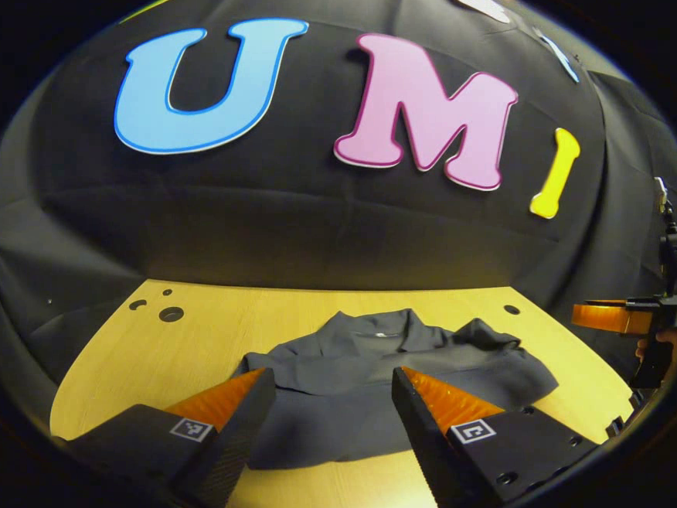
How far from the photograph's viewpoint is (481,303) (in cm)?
57.1

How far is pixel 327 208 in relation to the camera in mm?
435

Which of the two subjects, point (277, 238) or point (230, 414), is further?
point (277, 238)

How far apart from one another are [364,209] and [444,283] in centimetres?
32.5

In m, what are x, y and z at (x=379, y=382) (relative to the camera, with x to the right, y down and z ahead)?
(0.062, 0.219, 0.324)

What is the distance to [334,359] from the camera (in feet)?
1.177

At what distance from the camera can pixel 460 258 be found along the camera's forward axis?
0.551 metres

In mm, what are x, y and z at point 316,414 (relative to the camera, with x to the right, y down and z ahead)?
(-27, 229, 251)

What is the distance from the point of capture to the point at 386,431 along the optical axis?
228 millimetres

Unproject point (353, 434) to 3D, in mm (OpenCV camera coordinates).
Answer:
(19, 244, 222)

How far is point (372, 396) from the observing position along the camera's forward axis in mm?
295

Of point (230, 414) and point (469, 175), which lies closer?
point (230, 414)

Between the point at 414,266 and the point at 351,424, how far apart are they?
1.310 ft

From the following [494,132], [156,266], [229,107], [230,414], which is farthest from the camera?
[156,266]

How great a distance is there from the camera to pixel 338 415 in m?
0.254

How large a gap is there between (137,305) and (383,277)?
0.566 m

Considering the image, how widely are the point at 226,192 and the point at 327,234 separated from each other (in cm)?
20.6

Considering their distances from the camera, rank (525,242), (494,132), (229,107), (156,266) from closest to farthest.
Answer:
(229,107) → (494,132) → (156,266) → (525,242)

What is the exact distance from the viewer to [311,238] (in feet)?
1.541

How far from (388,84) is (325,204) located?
266 mm

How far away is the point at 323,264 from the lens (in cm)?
51.4

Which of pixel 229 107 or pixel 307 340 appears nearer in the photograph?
pixel 229 107

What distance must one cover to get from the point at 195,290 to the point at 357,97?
0.550m
